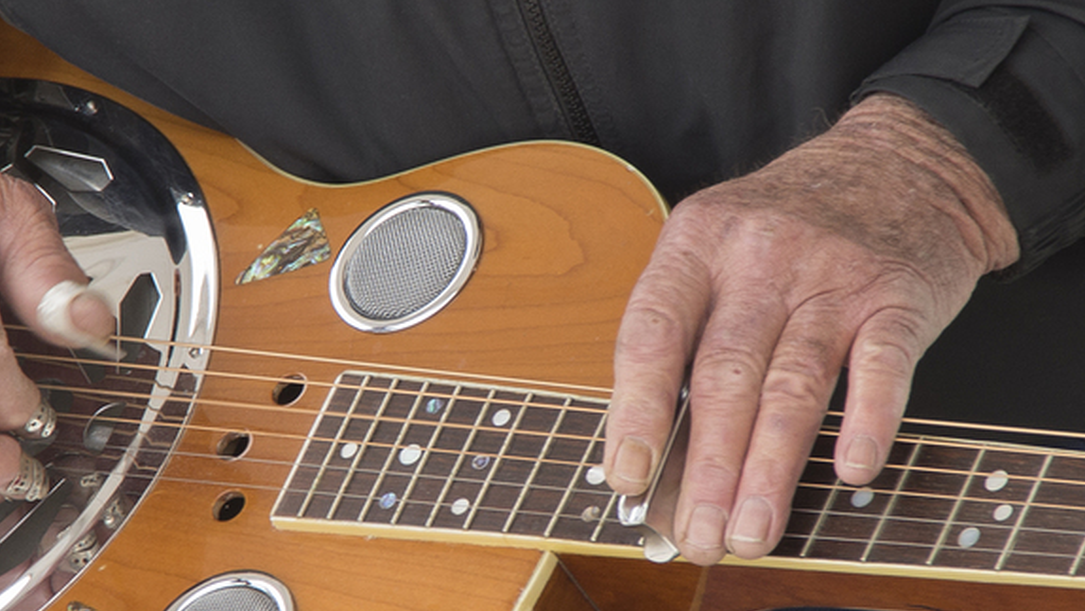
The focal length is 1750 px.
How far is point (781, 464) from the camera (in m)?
0.577
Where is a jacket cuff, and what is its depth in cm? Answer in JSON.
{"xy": [1023, 120], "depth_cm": 63.9}
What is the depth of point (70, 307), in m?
0.701
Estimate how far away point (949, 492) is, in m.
0.591
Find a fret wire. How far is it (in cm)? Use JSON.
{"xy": [420, 454], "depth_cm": 66.8}
